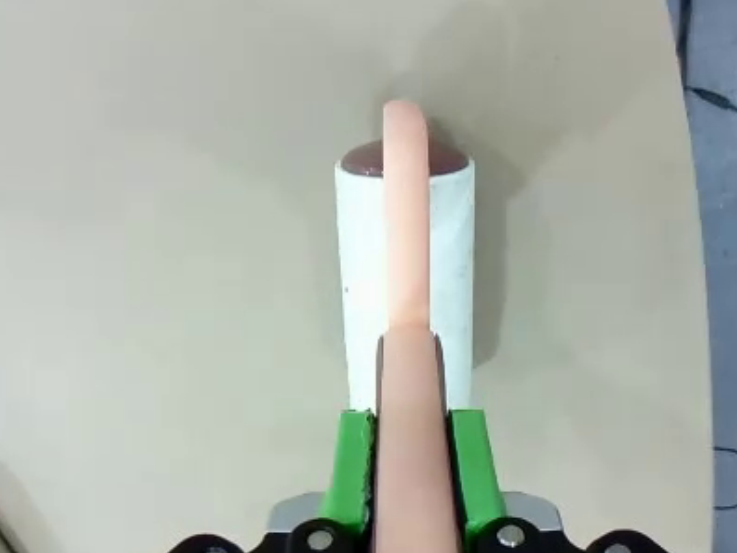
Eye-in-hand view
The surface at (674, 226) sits 22.8 cm from the camera.
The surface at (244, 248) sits 28.3 cm from the camera.
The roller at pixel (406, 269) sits 16.7 cm from the camera.
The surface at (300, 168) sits 25.9 cm from the camera.
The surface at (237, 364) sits 31.2 cm from the camera.
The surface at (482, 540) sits 10.6 cm from the camera.
